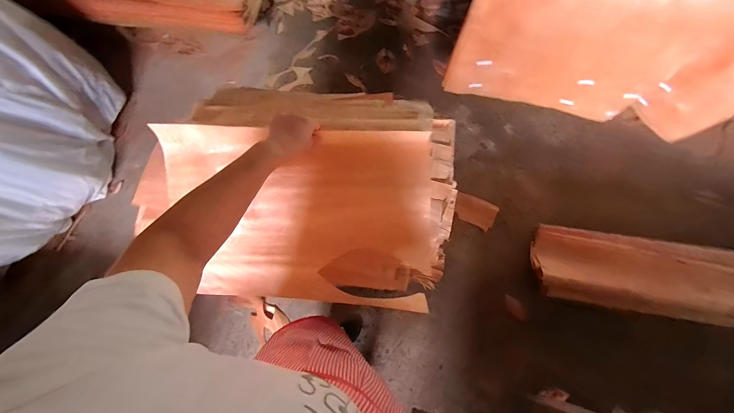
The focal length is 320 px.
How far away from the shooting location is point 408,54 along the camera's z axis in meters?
1.947

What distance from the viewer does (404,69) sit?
196.7 cm

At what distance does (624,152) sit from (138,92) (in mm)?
2818

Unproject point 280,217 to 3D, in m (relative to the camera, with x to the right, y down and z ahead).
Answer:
(-0.165, 0.021, 0.611)

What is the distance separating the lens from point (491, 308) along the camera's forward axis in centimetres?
138.1

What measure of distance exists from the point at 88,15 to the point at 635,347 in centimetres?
328.3

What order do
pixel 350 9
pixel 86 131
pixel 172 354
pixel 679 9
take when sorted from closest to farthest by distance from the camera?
pixel 172 354, pixel 679 9, pixel 86 131, pixel 350 9

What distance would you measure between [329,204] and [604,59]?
139.4 centimetres

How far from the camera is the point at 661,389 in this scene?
1467 mm

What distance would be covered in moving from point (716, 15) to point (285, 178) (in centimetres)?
161.6

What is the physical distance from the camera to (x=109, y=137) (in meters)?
1.671

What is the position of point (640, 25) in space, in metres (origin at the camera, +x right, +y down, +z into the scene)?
(1.009, -0.668, 1.176)

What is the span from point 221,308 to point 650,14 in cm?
197.8

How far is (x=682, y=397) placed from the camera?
54.64 inches

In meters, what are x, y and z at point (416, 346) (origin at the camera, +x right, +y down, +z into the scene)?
(0.206, 0.584, 1.333)

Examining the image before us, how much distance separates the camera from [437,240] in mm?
764

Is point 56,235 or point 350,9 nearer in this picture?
point 56,235

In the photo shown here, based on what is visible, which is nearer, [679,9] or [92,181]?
[679,9]

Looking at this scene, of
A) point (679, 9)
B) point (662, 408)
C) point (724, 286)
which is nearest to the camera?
point (679, 9)

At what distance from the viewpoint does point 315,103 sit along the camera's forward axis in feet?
2.727

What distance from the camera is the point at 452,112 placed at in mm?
1807

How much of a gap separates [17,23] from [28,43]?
0.070 m

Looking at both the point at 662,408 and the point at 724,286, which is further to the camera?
the point at 662,408
